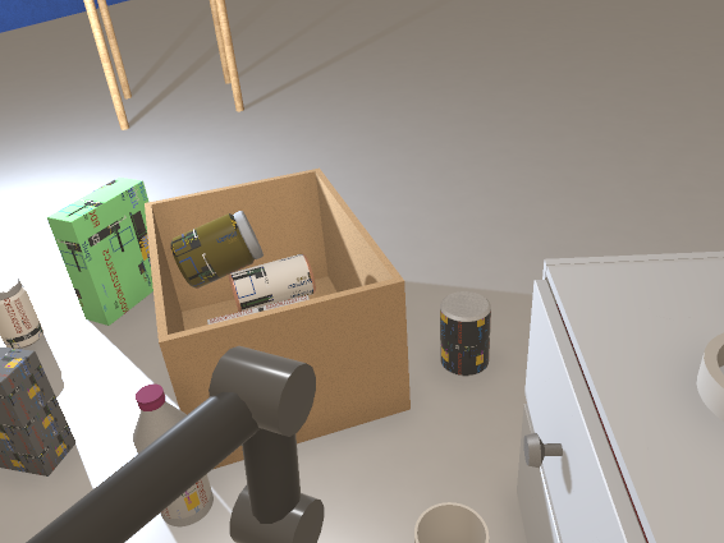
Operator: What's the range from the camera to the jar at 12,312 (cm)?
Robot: 106.0 cm
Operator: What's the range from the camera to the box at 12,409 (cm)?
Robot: 78.5 cm
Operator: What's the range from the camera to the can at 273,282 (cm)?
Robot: 94.7 cm
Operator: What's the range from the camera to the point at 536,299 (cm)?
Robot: 59.1 cm
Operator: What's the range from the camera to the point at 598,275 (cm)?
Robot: 57.5 cm
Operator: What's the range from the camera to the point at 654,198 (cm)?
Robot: 139.3 cm
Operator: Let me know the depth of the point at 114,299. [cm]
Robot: 113.8 cm
